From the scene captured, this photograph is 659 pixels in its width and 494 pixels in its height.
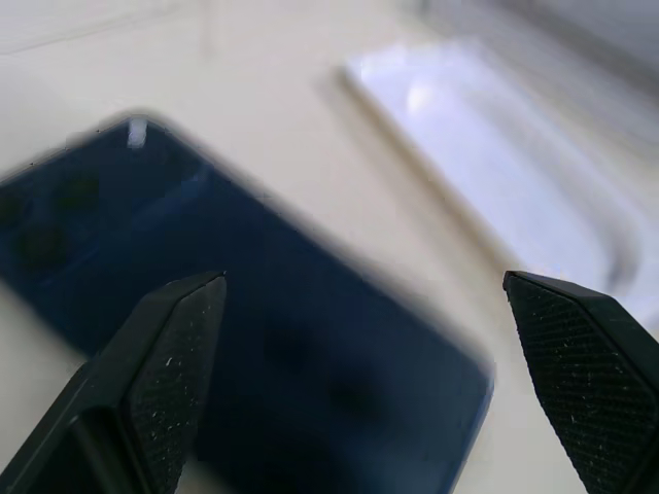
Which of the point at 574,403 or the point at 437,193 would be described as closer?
the point at 574,403

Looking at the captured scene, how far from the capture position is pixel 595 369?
6.8cm

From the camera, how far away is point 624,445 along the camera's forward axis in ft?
0.20

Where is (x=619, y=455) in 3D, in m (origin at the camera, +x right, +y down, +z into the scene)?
(0.045, 0.032, 0.062)

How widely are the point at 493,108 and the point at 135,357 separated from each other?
0.25 meters

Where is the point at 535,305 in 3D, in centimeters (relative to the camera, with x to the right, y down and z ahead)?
(4.5, 1.2, 8.8)

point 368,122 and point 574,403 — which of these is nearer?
point 574,403

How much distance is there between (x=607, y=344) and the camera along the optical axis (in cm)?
6.6

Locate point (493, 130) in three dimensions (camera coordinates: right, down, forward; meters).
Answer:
(0.097, -0.070, 0.238)

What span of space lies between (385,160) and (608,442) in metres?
0.16

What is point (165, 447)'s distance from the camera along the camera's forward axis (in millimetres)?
65

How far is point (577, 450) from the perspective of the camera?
73mm

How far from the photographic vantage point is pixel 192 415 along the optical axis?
0.08 metres

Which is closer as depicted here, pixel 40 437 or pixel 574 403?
pixel 40 437

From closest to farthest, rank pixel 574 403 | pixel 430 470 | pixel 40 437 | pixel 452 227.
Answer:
pixel 40 437, pixel 574 403, pixel 430 470, pixel 452 227

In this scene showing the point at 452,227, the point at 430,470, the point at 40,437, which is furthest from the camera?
the point at 452,227

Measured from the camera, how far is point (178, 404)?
0.234ft

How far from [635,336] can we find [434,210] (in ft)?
0.43

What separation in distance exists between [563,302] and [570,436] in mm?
25

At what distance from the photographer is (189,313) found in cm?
7.9

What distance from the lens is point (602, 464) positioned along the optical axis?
0.07 metres
